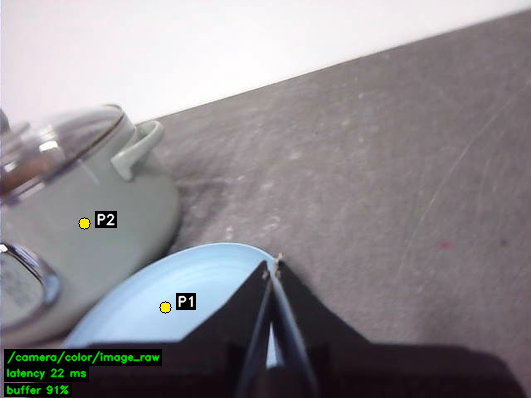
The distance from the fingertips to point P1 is 225 mm.
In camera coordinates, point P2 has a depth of 312 mm.
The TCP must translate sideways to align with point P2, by 155 mm to the left.
